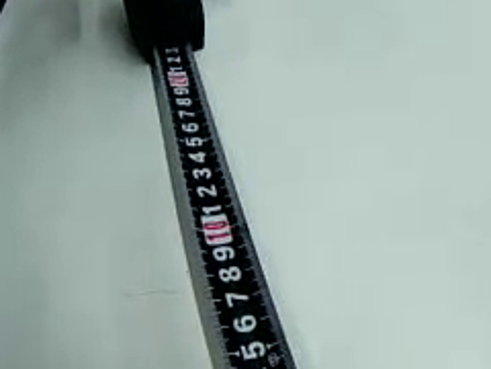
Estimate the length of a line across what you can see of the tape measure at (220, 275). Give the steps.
True size ~ 2.7 cm
Edge pixels: (194, 285), (258, 263)
Apparent size = sqrt((258 - 194)**2 + (285 - 263)**2) = 68 px
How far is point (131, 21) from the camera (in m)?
0.229
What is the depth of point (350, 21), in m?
0.261
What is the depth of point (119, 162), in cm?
20.3
